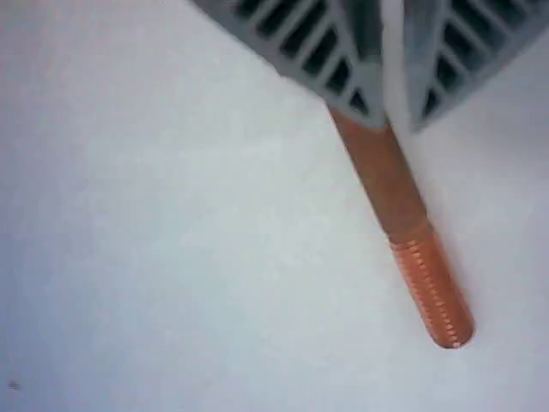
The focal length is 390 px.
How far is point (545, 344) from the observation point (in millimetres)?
161

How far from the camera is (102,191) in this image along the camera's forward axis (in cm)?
17.3

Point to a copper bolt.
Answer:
(402,222)

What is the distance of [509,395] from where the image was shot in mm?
155
